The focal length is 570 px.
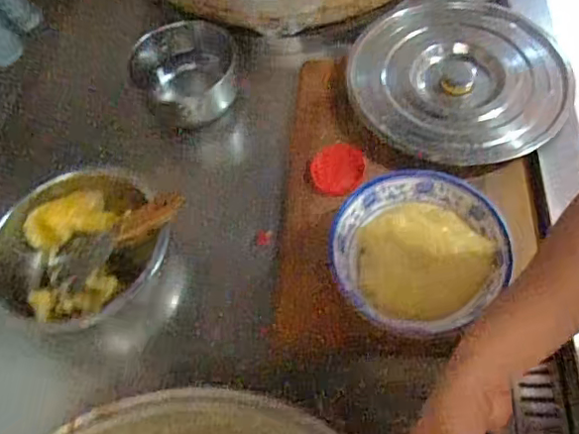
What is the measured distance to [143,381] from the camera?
75.5 centimetres

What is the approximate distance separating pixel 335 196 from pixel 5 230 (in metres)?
0.397

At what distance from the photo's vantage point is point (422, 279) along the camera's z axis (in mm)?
606

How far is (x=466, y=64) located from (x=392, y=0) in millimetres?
160

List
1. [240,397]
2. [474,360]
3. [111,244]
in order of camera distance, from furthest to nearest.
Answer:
1. [111,244]
2. [240,397]
3. [474,360]

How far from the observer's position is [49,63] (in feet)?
2.501

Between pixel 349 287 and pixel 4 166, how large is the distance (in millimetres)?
508

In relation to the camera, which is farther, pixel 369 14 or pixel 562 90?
pixel 369 14

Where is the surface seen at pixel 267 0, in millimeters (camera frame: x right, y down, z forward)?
(-32, -311, 794)

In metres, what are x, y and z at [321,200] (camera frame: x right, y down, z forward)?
(0.043, -0.022, 0.734)

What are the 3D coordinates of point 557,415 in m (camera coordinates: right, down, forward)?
(0.275, 0.203, 0.578)

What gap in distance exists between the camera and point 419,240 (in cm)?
62.5

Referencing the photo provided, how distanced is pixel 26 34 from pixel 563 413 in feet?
2.525

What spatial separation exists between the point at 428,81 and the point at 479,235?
270 mm

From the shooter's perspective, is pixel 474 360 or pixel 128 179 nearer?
pixel 474 360

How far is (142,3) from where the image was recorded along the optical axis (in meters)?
0.803

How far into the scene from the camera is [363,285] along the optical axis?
1.997 ft

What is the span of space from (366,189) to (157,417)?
0.325m

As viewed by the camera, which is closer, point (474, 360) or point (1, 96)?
point (474, 360)

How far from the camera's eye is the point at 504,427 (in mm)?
464

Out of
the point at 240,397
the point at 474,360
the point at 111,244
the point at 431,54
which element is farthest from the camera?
the point at 431,54

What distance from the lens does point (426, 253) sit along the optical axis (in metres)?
0.614

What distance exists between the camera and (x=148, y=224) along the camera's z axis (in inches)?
27.13
